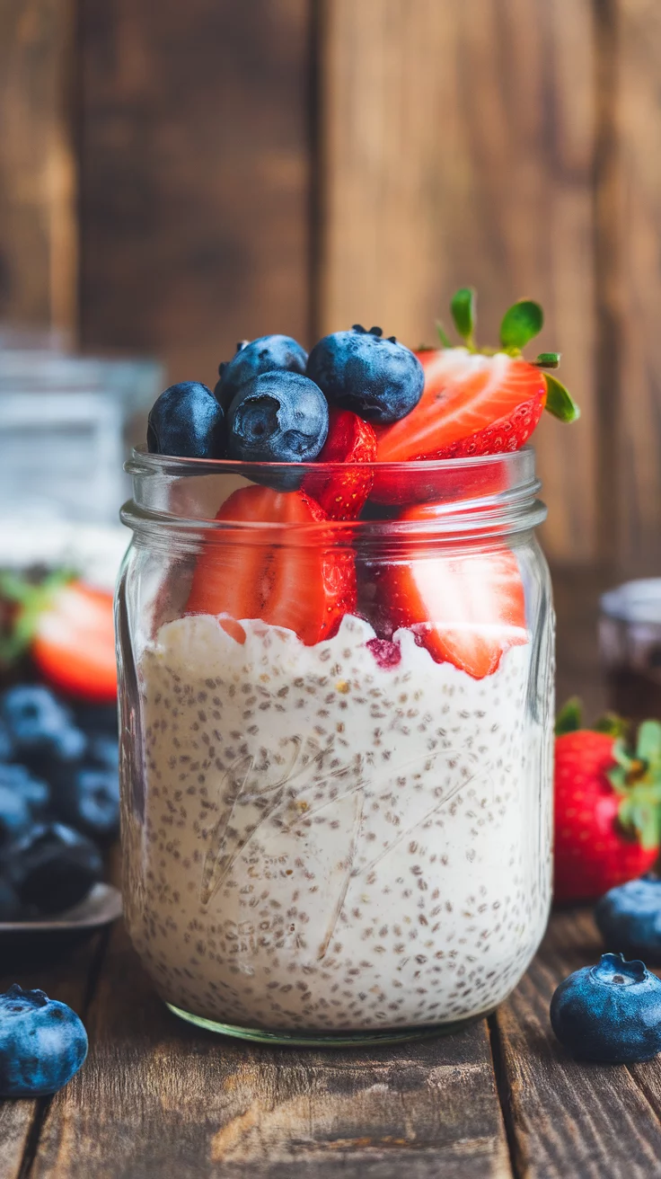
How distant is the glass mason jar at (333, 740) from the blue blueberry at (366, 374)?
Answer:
Approx. 6.0 cm
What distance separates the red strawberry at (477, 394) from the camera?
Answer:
Approx. 33.3 cm
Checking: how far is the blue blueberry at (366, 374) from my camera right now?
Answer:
Approx. 32.0 cm
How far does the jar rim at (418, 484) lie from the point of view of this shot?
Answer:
Approx. 32.2 cm
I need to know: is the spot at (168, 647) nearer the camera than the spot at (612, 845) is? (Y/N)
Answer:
Y
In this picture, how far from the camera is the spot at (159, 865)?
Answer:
Approx. 33.9 cm
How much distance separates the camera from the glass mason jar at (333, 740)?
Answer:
Approx. 32.0 cm
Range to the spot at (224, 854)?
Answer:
Approx. 32.7 cm
